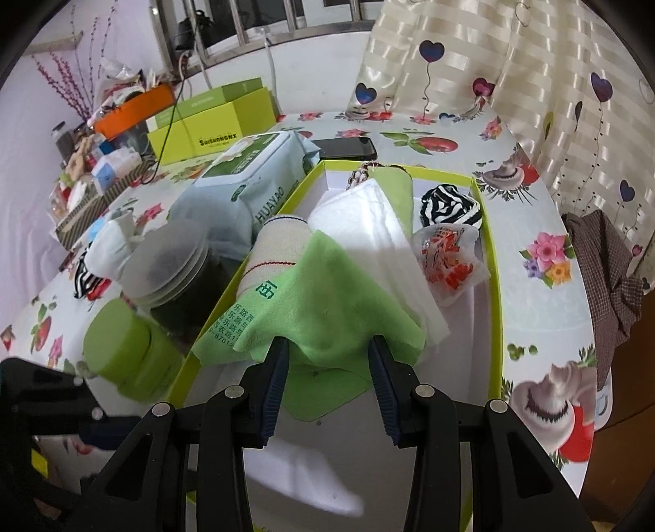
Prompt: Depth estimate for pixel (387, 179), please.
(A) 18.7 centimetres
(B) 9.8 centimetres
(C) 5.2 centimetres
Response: (A)

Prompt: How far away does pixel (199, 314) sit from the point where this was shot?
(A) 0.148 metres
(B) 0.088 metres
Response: (A)

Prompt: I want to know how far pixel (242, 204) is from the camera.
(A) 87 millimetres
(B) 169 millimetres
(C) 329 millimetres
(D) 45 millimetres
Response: (B)

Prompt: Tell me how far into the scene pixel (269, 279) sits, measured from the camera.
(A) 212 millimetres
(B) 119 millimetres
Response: (B)

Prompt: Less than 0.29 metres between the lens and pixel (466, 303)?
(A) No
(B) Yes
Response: (B)

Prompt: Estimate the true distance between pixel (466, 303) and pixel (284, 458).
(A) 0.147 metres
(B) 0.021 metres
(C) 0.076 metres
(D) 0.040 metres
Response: (A)

